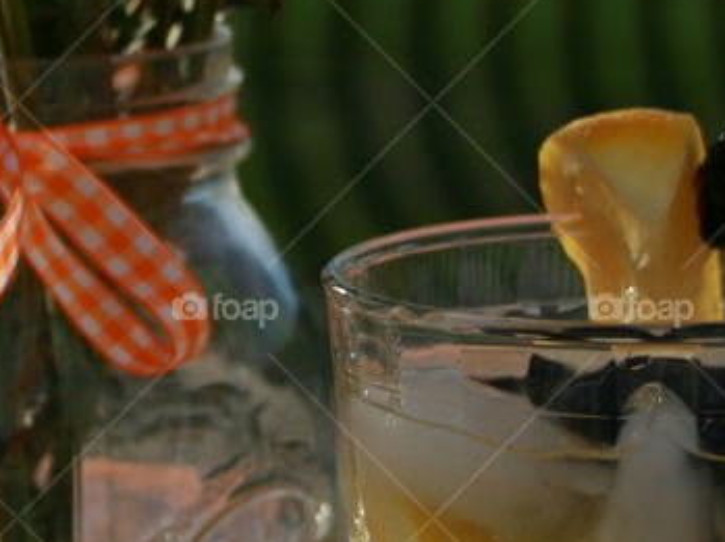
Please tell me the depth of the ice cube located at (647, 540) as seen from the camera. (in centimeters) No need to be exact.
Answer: about 51cm
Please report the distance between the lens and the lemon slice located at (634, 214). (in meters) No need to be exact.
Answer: about 0.53m
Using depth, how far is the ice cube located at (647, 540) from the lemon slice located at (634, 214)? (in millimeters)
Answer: about 49mm
